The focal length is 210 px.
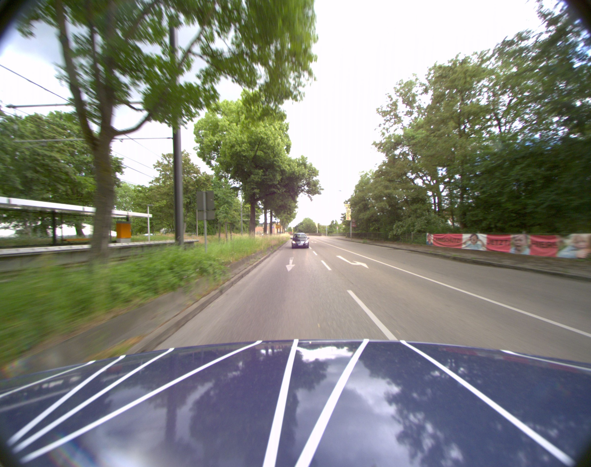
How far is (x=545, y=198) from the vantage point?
30.8 feet

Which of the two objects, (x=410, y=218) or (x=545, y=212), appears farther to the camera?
(x=410, y=218)

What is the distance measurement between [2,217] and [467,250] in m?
36.3

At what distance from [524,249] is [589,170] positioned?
4093 mm

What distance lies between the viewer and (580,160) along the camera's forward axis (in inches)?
426

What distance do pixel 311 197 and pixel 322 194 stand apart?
131 centimetres

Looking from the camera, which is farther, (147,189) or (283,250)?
(147,189)

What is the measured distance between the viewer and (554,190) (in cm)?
985

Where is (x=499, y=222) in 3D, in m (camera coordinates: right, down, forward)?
(12.78, -0.85, 13.07)

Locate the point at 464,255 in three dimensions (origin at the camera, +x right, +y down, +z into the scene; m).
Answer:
(9.57, 1.13, 11.82)

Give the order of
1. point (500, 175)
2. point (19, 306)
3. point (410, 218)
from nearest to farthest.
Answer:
point (19, 306) → point (500, 175) → point (410, 218)

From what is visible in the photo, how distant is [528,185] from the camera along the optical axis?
468 inches

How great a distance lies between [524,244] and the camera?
1015cm

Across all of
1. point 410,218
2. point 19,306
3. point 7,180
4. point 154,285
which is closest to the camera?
point 19,306

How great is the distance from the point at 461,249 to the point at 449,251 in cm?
75

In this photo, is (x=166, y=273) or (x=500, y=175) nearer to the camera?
(x=166, y=273)

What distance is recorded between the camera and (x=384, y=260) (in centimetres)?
1166

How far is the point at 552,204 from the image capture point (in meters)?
9.25

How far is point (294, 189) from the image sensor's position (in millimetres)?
20270

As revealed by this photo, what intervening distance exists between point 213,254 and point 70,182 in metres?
19.3

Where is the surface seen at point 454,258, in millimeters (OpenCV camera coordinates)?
(8556, 1251, 11225)

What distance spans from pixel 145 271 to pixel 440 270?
10.3m

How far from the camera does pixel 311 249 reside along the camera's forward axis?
63.3 ft
